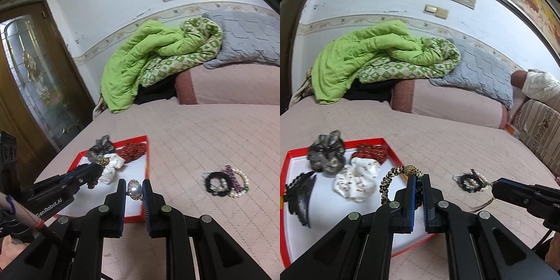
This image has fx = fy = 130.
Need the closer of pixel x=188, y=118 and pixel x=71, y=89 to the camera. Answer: pixel x=188, y=118
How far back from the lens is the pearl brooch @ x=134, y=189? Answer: 120 mm
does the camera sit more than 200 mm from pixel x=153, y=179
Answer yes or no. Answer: yes
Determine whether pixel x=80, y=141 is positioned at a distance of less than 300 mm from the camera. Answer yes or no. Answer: no
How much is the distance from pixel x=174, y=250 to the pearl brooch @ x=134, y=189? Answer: 81 mm
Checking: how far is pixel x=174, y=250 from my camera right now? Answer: 41 mm
